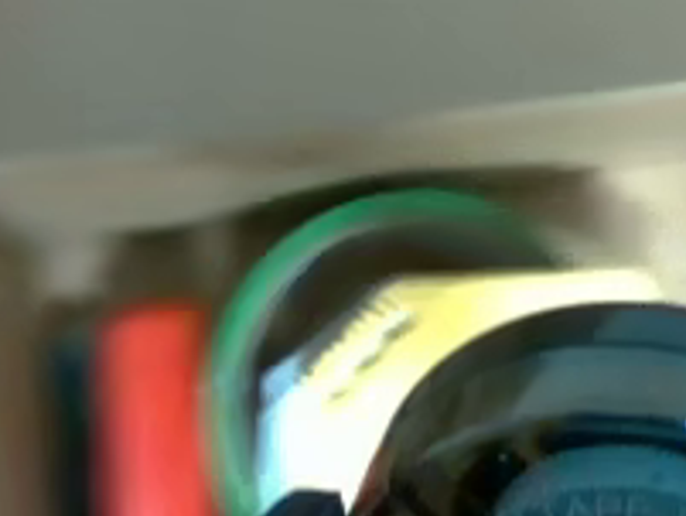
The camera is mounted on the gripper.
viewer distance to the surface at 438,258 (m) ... 0.268
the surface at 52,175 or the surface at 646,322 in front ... surface at 646,322
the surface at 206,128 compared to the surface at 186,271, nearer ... surface at 206,128
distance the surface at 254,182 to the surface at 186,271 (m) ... 0.056
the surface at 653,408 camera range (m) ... 0.082
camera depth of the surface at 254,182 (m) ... 0.256
